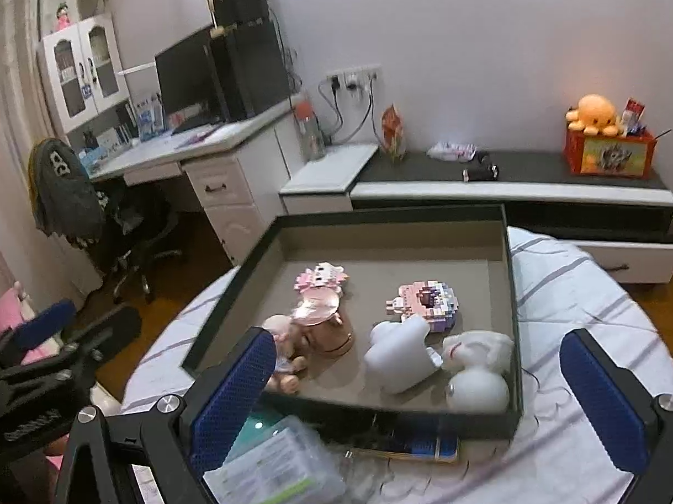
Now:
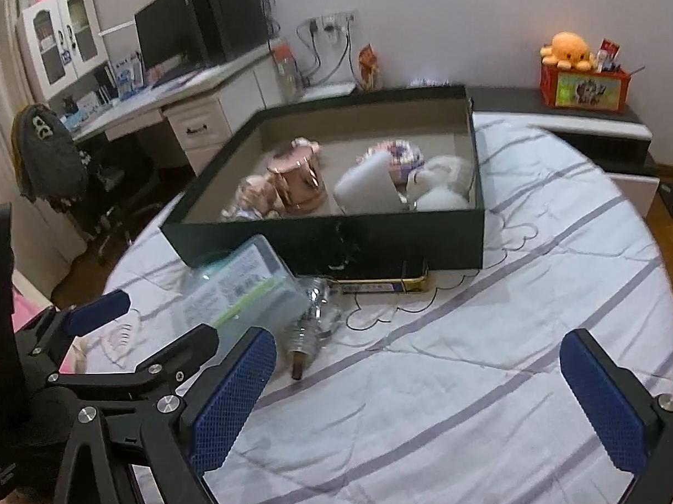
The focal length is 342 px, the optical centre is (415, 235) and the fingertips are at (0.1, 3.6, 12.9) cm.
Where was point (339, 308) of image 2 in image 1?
[373, 475]
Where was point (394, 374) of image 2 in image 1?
out of view
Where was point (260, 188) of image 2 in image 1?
[285, 334]
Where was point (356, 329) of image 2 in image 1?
[390, 498]
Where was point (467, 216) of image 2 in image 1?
[505, 417]
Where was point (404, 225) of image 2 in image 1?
[441, 418]
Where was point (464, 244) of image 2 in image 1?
[499, 429]
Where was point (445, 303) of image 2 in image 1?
[476, 478]
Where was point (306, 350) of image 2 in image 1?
out of view
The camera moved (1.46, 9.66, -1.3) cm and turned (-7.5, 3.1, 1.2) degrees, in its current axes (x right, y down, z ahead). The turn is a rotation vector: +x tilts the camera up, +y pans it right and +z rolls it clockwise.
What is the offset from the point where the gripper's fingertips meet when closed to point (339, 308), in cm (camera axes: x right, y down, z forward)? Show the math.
In image 1: (373, 475)
Lens distortion: too large to triangulate
Estimated depth ≈ 23.4 cm
Right of the camera ≈ -5.4 cm
Down from the camera ≈ 5.2 cm
Offset = (right, down, depth) − fingertips = (-5.4, 5.2, 23.4) − (0.1, 3.6, 12.9) = (-5.5, 1.6, 10.5) cm
Between the fingers? no
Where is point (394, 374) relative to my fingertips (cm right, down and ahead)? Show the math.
In image 1: out of view, so can't triangulate
Estimated depth ≈ 19.2 cm
Right of the camera ≈ -1.3 cm
Down from the camera ≈ 8.3 cm
Offset = (right, down, depth) − fingertips = (-1.3, 8.3, 19.2) − (0.1, 3.6, 12.9) = (-1.4, 4.7, 6.3) cm
Between the fingers? no
